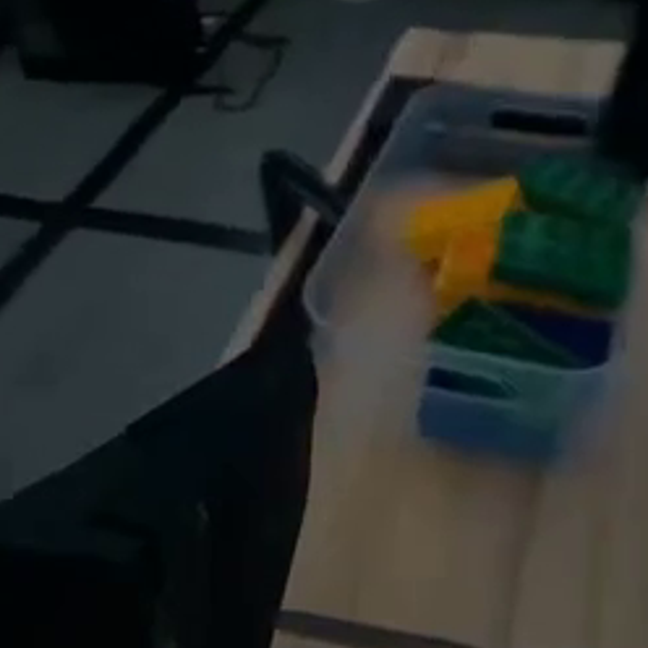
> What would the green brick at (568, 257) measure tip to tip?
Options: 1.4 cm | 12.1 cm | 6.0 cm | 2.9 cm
6.0 cm
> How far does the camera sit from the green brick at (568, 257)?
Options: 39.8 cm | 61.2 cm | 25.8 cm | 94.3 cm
39.8 cm
